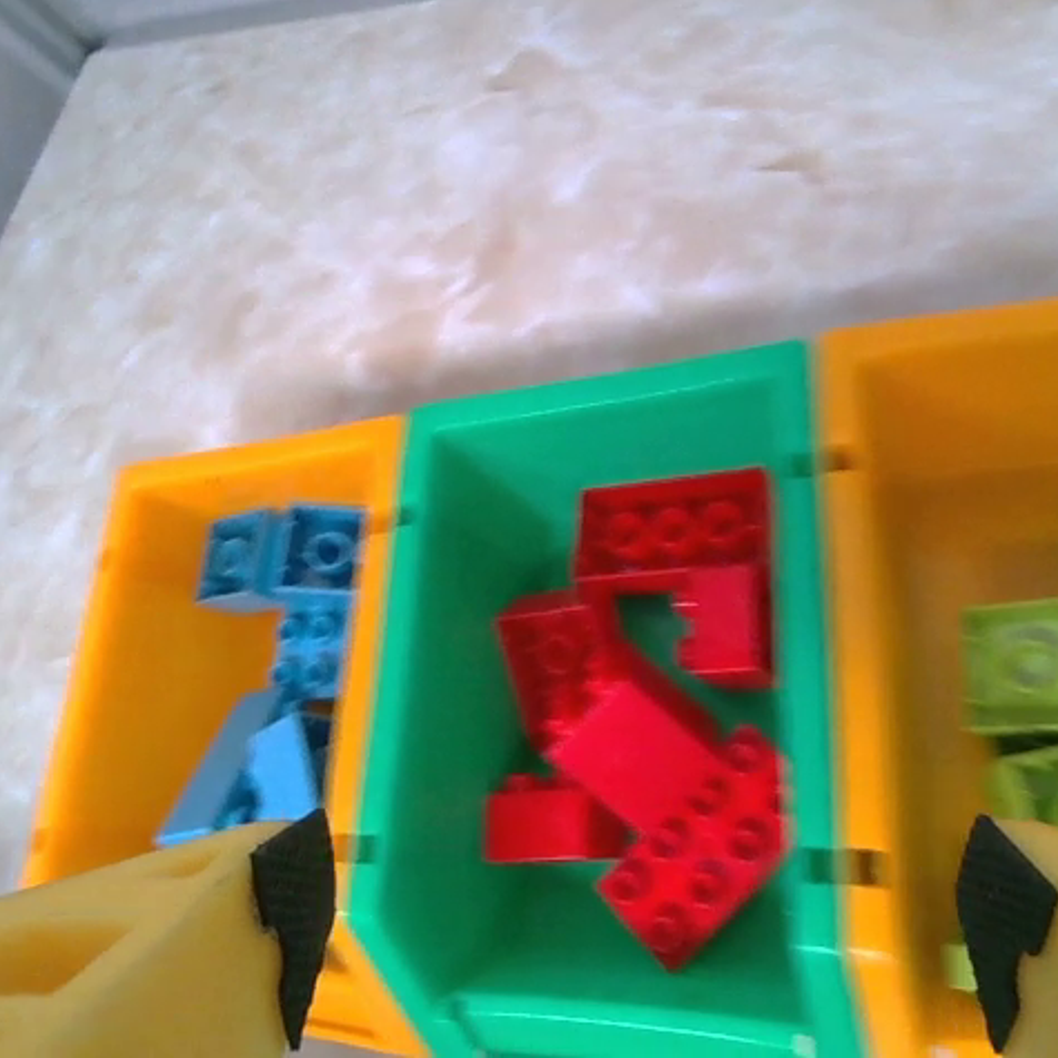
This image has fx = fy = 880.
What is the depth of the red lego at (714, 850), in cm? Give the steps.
Real size ~ 3.0 cm
Edges: (673, 813), (757, 890)
Size in the image = sqrt((757 - 673)**2 + (890 - 813)**2) = 114 px
Depth = focal length * real size / size in the image = 880 * 3.0 / 114 = 23.2 cm
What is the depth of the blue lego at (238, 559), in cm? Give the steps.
Real size ~ 3.4 cm
Edges: (235, 611), (241, 516)
Size in the image = sqrt((241 - 235)**2 + (611 - 516)**2) = 95 px
Depth = focal length * real size / size in the image = 880 * 3.4 / 95 = 31.5 cm
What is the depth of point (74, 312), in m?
0.49
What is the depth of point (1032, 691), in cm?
20.8
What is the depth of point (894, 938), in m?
0.17
